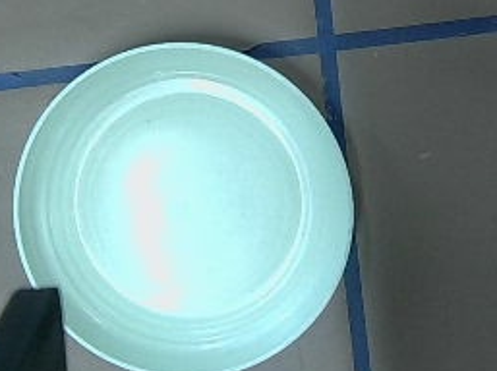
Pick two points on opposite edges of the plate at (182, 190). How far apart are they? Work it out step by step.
Real size: about 19.5 cm
Opposite edges: (63, 91), (302, 330)
Size in the image = sqrt((302 - 63)^2 + (330 - 91)^2) = 338 px
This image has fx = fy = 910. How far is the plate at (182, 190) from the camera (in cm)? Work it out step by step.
Depth = focal length * real size / size in the image = 910 * 19.5 / 338 = 52.5 cm
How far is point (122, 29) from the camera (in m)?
0.54
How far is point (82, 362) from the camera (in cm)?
55.4
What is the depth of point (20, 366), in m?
0.12
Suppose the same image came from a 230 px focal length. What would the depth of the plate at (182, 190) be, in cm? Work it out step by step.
Depth = focal length * real size / size in the image = 230 * 19.5 / 338 = 13.3 cm
